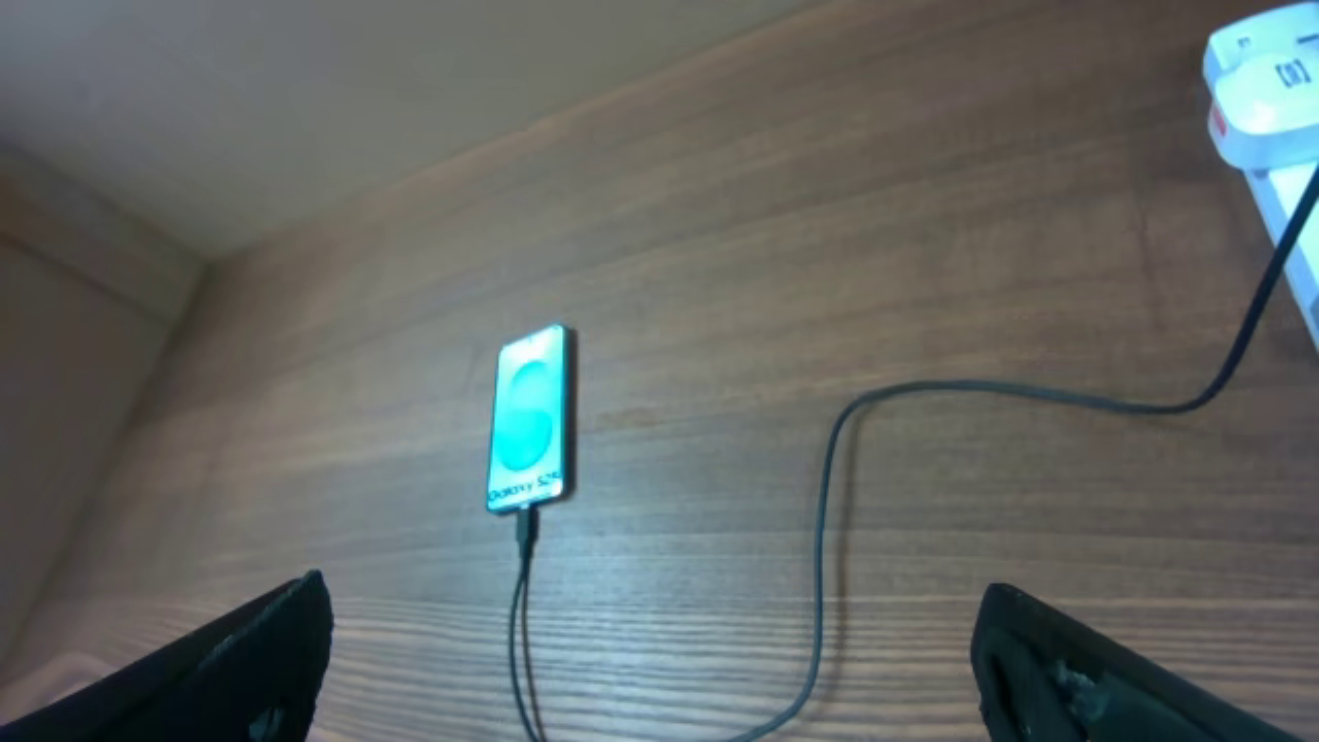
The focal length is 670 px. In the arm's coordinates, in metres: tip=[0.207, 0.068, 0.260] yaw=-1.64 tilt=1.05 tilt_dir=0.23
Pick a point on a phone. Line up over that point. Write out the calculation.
Phone: pixel (532, 374)
Where the gripper would land: (928, 723)
Offset right in the image: about -0.246 m
Offset up in the image: about 0.249 m
Image right, in the arm's axes = (cos(yaw), sin(yaw)) = (cos(-1.64), sin(-1.64)) = (-0.069, -0.998)
Image up, in the arm's axes = (-sin(yaw), cos(yaw)) = (0.998, -0.069)
Move = offset right * image right + offset up * image up = -0.246 * (-0.069, -0.998) + 0.249 * (0.998, -0.069) = (0.265, 0.228) m
Target = tip + move = (0.207, 0.068) + (0.265, 0.228) = (0.472, 0.296) m
Distance to move = sqrt(0.265^2 + 0.228^2) = 0.350 m
Lined up to begin with (within 0.02 m)? 0.350 >= 0.02, so no
